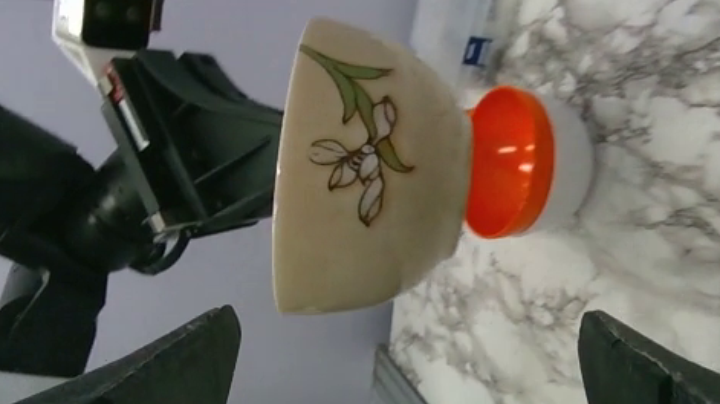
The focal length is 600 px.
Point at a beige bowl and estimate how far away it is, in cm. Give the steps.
Location: (375, 147)
Opposite edges: (361, 306), (385, 41)
Apparent size = √((385 - 361)² + (306 - 41)²) = 266 px
Real size ≈ 10.1 cm
Distance = focal length · real size / apparent size = 600 · 10.1 / 266 = 22.8 cm
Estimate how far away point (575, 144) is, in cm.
42.2
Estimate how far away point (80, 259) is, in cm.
37.1
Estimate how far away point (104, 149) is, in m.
0.694
